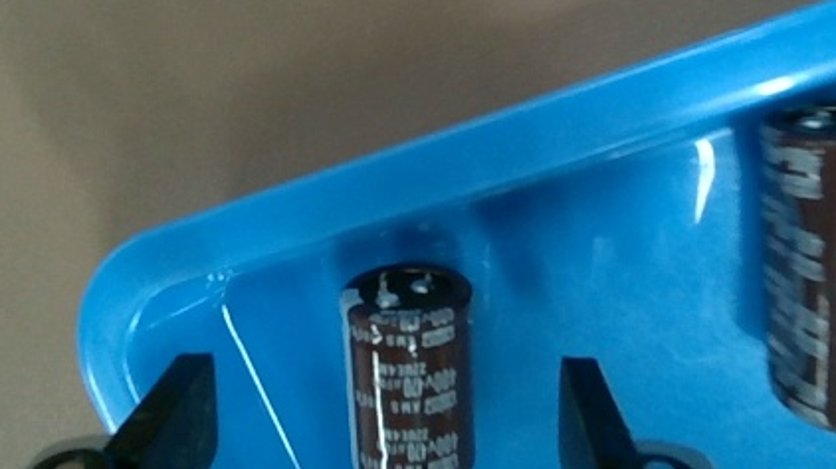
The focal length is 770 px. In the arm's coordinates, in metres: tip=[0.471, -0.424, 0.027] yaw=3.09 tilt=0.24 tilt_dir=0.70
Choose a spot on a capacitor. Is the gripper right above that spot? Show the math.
Capacitor: pixel (409, 376)
Spot straight below the gripper: (390, 401)
Error right in the image ~ 0.004 m
Error up in the image ~ 0.006 m
Image right, in the arm's axes = (cos(yaw), sin(yaw)) = (cos(3.09), sin(3.09)) = (-0.999, 0.052)
Image up, in the arm's axes = (-sin(yaw), cos(yaw)) = (-0.052, -0.999)
Move = error right * image right + error up * image up = 0.004 * (-0.999, 0.052) + 0.006 * (-0.052, -0.999) = (-0.004, -0.006) m
Target = tip + move = (0.471, -0.424) + (-0.004, -0.006) = (0.467, -0.430) m
Length of the move = sqrt((-0.004)**2 + (-0.006)**2) = 0.007 m
Lined up (within 0.02 m)? 0.007 < 0.02, so yes
